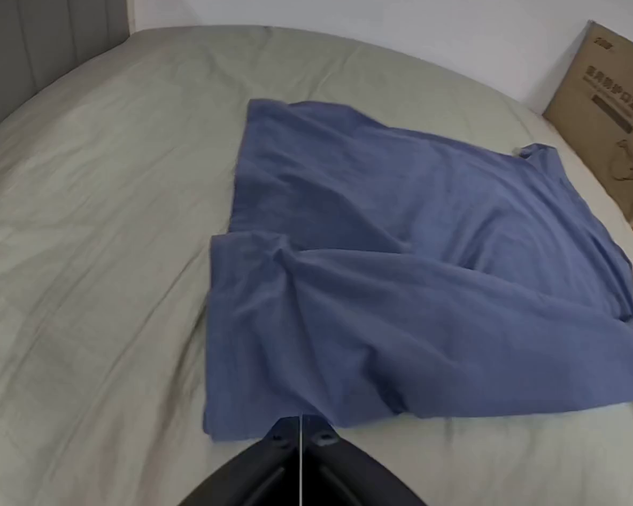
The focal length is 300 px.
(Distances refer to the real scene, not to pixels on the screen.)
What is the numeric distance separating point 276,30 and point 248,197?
779 millimetres

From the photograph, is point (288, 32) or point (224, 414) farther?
point (288, 32)

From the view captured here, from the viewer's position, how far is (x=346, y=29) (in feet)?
2.638

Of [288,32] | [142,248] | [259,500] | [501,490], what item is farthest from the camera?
[288,32]

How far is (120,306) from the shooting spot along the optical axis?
172 mm

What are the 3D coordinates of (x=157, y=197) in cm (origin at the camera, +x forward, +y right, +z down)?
(24.0, -13.6, -5.1)

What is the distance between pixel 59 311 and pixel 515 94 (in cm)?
134.6

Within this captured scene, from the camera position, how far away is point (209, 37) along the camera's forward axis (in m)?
0.629

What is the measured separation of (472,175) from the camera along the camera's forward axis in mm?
347

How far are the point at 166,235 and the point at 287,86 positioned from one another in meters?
0.337

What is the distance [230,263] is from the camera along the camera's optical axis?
0.203 meters

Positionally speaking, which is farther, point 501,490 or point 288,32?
point 288,32

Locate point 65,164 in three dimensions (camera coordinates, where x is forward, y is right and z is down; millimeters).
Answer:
(254, -274, -109)

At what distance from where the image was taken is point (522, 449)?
6.01 inches

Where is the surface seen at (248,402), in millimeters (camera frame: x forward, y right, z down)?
(149, -37, 81)

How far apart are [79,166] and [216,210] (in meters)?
0.180

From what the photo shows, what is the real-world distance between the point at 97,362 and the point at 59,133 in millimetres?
349

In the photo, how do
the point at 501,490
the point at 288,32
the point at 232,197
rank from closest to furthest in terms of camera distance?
the point at 501,490
the point at 232,197
the point at 288,32

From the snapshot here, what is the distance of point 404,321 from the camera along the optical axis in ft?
0.614

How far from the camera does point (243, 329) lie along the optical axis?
0.174 m

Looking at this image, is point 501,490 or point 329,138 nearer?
point 501,490

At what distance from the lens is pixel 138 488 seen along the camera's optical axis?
10.7 cm

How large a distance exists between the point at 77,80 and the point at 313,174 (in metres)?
0.557
